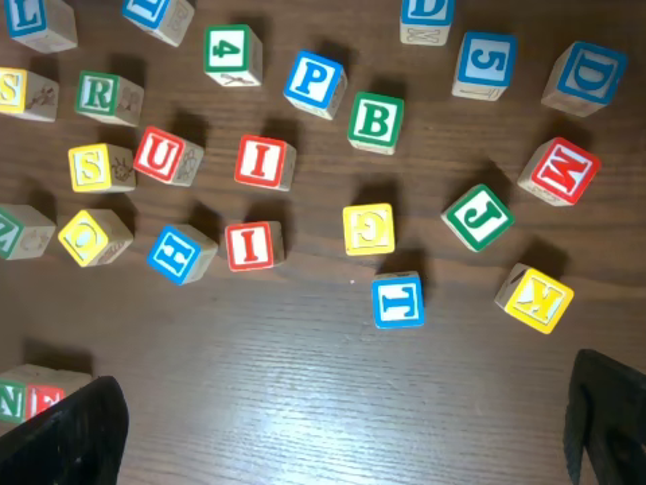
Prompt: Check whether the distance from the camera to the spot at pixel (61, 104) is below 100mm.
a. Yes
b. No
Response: b

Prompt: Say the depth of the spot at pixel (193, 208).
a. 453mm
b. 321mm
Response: b

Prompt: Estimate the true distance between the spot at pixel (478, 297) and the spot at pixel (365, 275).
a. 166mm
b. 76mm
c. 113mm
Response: b

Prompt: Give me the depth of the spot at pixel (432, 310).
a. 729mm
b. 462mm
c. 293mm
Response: c

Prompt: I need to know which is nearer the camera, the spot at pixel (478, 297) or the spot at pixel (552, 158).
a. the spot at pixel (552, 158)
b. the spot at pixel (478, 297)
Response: a

